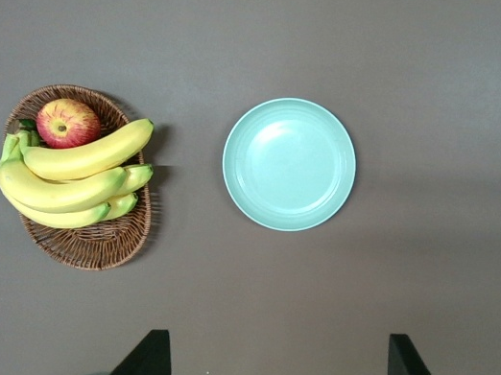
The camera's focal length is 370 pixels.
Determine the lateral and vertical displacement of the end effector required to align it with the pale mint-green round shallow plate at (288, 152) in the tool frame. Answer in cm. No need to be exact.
Left by 1 cm, up by 12 cm.

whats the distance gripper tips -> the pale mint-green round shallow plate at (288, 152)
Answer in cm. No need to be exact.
44 cm.

